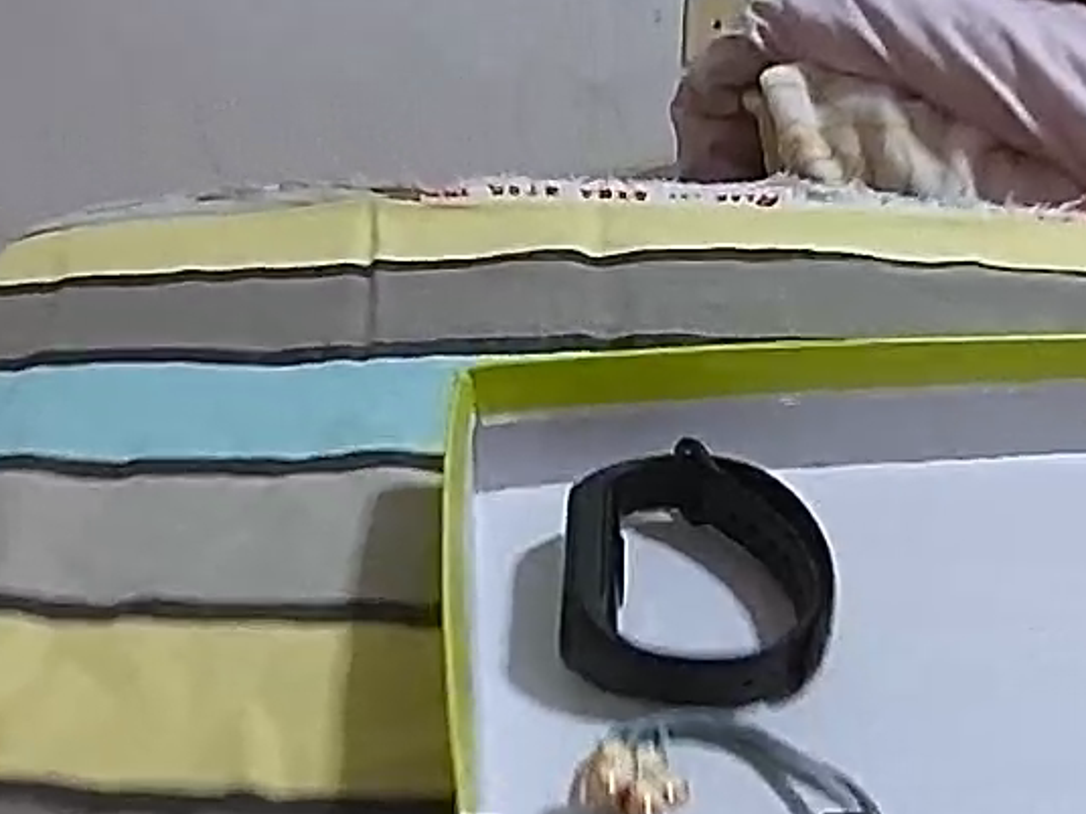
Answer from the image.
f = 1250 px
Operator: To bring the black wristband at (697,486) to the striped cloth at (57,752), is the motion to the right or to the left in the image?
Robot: left
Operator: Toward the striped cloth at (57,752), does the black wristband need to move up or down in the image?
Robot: down
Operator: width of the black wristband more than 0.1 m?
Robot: no
